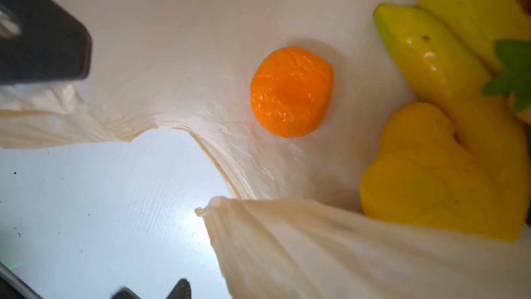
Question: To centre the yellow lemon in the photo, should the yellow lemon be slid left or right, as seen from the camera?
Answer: left

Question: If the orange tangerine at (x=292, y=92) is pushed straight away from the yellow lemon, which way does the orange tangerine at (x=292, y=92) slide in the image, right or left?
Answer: left

